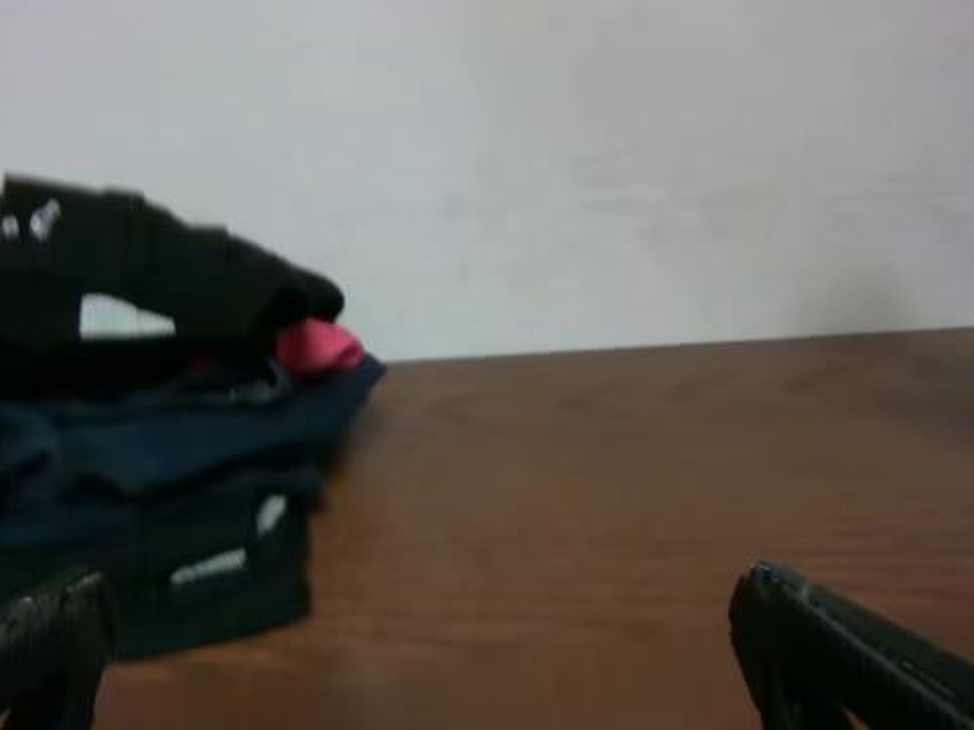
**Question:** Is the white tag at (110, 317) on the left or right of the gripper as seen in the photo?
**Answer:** Left

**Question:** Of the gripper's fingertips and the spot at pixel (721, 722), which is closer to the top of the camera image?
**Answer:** The gripper's fingertips

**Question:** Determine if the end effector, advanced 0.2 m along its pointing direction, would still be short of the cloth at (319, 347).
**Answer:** Yes

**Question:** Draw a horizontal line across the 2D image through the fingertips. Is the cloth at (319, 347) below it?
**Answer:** No

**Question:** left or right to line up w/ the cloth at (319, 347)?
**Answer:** Left

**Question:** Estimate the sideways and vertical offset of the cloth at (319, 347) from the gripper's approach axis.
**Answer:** Left 0.069 m; down 0.104 m

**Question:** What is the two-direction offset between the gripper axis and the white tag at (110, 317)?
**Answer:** Left 0.169 m; down 0.059 m

